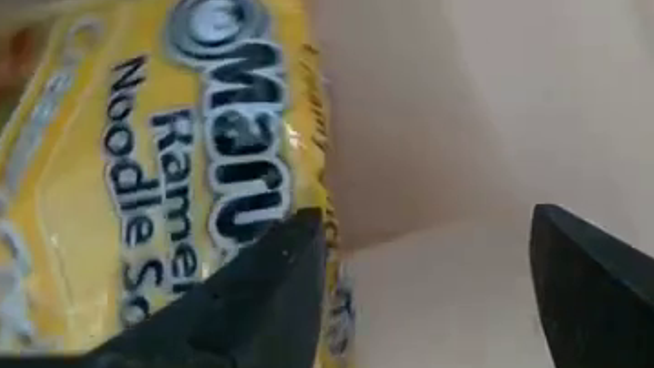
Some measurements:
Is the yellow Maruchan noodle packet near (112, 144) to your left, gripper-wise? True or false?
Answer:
true
